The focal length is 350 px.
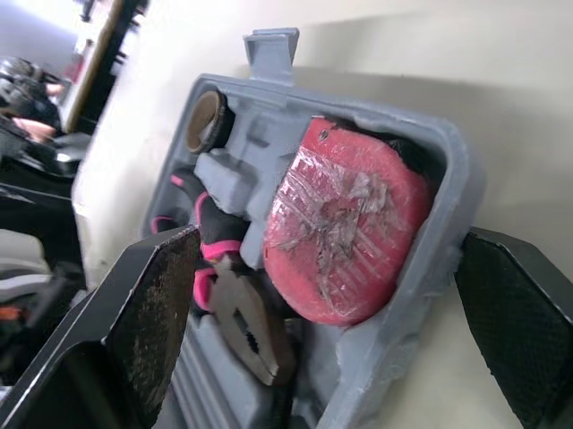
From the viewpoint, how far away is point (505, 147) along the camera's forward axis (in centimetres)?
8.0

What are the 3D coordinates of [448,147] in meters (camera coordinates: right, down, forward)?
(0.037, -0.015, 0.079)

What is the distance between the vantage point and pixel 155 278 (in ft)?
0.223

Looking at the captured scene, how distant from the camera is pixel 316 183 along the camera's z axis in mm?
111

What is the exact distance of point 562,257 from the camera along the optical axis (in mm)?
68

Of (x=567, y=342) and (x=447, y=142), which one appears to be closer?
(x=567, y=342)

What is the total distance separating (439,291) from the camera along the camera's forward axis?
0.278ft

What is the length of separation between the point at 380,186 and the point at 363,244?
16mm

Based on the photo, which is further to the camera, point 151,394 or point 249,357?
point 249,357

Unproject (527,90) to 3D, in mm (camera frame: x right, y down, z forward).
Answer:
(56, -29, 80)

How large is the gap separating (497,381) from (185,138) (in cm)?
19.4

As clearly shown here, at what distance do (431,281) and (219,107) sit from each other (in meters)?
0.149

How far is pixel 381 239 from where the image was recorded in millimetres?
88

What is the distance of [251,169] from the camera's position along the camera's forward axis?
0.168 metres

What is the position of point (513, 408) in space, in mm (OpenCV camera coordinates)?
(46, 39, 69)

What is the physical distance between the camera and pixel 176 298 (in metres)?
0.079

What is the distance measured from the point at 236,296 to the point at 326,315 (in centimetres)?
5.3

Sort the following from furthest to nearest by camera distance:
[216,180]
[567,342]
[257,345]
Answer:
[216,180], [257,345], [567,342]

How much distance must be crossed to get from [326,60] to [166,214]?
14.7cm

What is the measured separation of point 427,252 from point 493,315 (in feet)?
0.061

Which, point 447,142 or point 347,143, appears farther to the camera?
point 347,143

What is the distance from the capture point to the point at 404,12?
0.375 ft

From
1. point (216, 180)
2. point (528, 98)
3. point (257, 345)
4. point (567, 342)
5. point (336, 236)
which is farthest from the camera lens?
point (216, 180)
